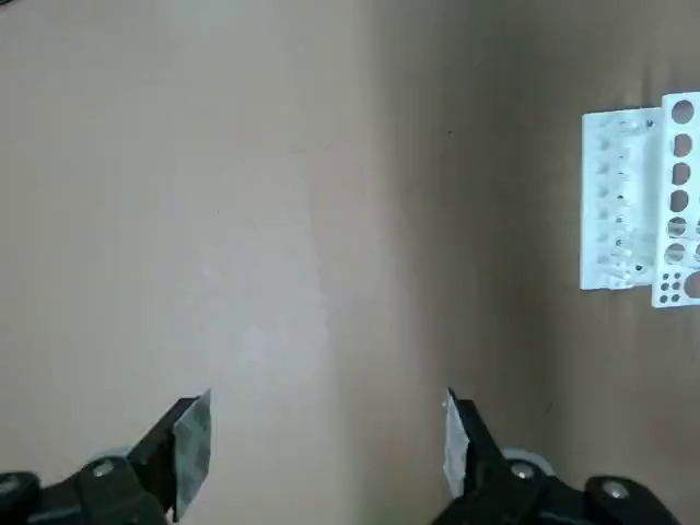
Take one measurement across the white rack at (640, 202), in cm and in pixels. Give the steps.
Real size ≈ 21.6 cm
Edges: (639, 109), (639, 284)
Apparent size = 284 - 109 = 175 px
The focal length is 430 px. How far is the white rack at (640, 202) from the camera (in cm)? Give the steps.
Distance from the camera = focal length · real size / apparent size = 430 · 21.6 / 175 = 53.1 cm
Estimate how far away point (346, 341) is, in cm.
56.4
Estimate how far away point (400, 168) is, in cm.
52.4
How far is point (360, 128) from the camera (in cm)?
51.5
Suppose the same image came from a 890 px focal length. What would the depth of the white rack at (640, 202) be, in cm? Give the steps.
Distance from the camera = focal length · real size / apparent size = 890 · 21.6 / 175 = 109.9 cm
